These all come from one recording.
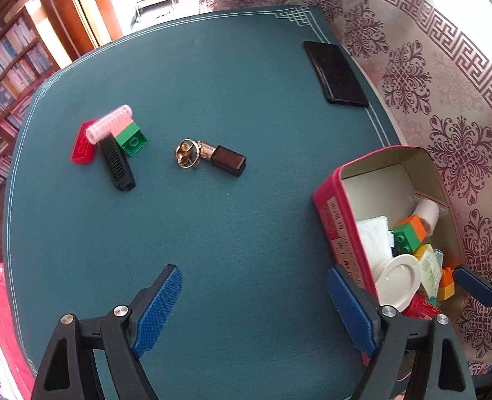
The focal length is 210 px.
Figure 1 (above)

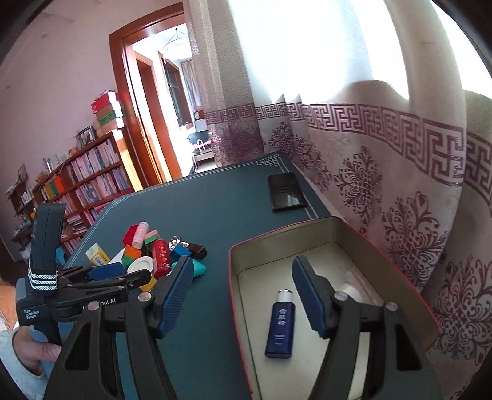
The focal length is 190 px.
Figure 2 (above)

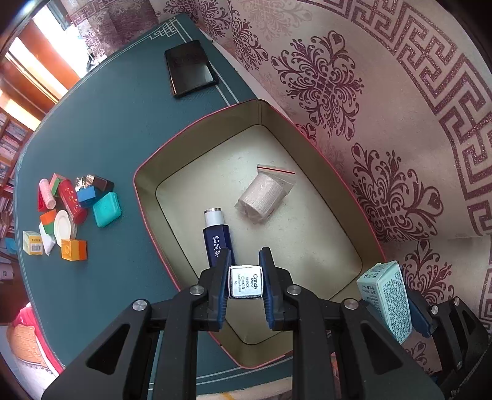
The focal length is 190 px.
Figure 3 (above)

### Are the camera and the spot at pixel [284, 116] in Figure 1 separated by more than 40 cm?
no

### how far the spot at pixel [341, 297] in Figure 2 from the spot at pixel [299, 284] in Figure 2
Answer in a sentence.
A string stretched from the spot at pixel [341, 297] in Figure 2 to the spot at pixel [299, 284] in Figure 2 would measure 2.8 cm.

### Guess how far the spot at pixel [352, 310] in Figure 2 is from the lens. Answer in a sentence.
The distance from the camera to the spot at pixel [352, 310] in Figure 2 is 5.7 cm.

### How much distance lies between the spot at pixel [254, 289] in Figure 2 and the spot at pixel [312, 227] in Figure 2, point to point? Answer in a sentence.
distance from the spot at pixel [254, 289] in Figure 2 to the spot at pixel [312, 227] in Figure 2 is roughly 12.5 cm

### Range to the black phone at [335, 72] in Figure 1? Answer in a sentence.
In camera coordinates, the black phone at [335, 72] in Figure 1 has a depth of 27.5 cm.

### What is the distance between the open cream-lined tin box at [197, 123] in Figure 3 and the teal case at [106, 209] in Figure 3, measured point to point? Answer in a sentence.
The distance from the open cream-lined tin box at [197, 123] in Figure 3 to the teal case at [106, 209] in Figure 3 is 15.9 cm.

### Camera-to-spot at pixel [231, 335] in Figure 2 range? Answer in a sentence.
The depth of the spot at pixel [231, 335] in Figure 2 is 19.2 cm.

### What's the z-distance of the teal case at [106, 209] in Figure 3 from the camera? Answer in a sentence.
The teal case at [106, 209] in Figure 3 is at a depth of 19.8 cm.

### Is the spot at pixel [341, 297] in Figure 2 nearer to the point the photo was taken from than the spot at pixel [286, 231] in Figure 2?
yes

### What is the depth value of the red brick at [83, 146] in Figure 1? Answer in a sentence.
The depth of the red brick at [83, 146] in Figure 1 is 22.9 cm.

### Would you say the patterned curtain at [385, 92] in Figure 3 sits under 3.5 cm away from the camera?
no

